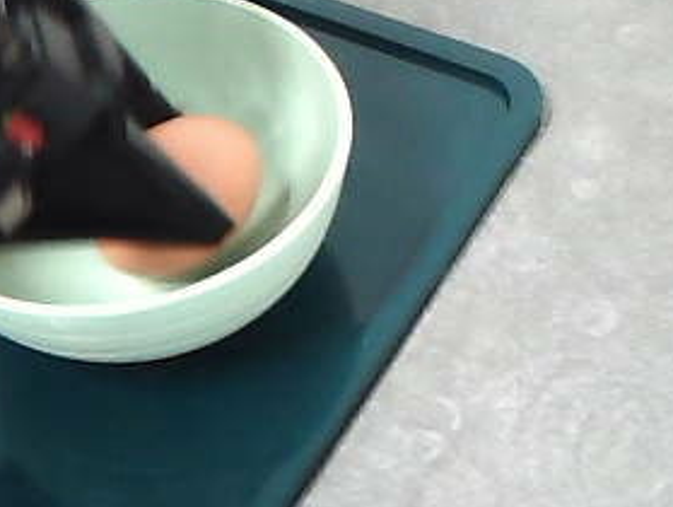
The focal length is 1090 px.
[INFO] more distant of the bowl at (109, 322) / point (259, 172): point (259, 172)
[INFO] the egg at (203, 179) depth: 31.7 centimetres
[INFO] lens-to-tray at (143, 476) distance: 31.0 centimetres
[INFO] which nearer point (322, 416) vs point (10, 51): point (10, 51)
